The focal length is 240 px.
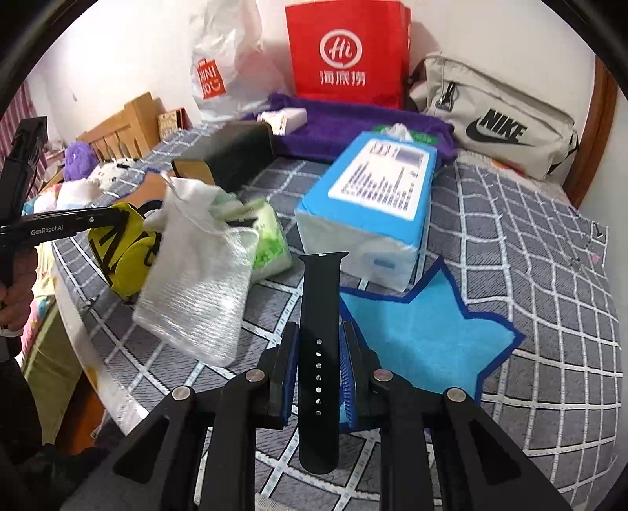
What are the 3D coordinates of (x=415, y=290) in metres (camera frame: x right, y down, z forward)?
(0.076, 0.018, 0.180)

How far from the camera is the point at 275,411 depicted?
0.064m

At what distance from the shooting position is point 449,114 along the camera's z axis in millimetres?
324

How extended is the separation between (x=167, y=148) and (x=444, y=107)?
577mm

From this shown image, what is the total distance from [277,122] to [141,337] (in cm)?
35.9

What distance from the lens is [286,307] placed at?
17.7cm

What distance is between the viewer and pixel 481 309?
15.6 cm

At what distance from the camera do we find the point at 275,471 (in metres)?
0.104

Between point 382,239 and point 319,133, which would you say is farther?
point 319,133

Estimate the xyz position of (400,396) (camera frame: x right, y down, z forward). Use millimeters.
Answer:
(25, 40, 64)

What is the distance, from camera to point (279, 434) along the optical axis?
0.399 ft

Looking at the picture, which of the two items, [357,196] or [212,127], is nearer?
[357,196]

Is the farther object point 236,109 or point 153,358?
point 236,109

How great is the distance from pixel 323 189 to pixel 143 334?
0.644 ft

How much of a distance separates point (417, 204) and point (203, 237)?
164 mm

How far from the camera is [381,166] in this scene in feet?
0.625

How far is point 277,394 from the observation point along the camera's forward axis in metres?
0.070

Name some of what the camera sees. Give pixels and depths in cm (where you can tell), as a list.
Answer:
- green pack (267, 244): 19.1 cm
- blue tissue box (373, 204): 16.1 cm
- grey Nike bag (499, 118): 27.2 cm
- blue star (424, 334): 15.5 cm
- clear mesh pouch (200, 291)
- black watch strap (320, 315): 12.2 cm
